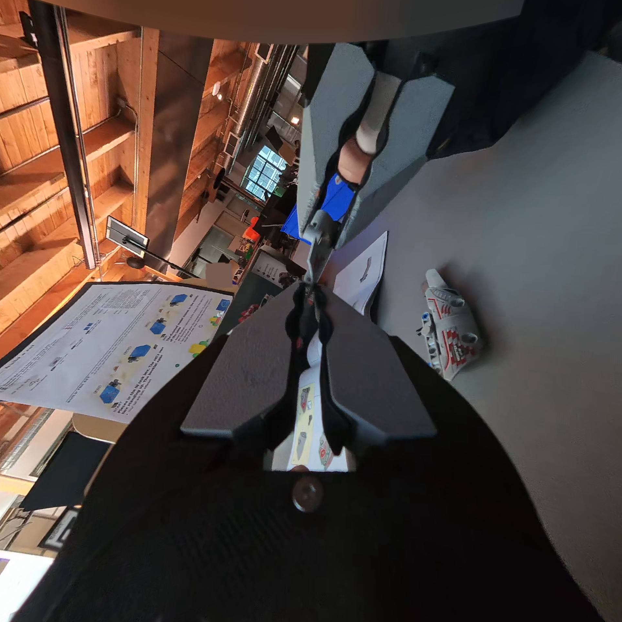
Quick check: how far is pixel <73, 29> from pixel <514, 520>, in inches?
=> It's about 171.2 in.
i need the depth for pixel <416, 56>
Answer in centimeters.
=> Roughly 13.7 cm from the viewpoint.
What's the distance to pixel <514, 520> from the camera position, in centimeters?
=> 5.0 cm, roughly.
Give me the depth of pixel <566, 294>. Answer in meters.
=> The depth is 0.144 m.
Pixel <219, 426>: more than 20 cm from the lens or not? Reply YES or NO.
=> NO.
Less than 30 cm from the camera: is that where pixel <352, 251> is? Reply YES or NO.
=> NO.
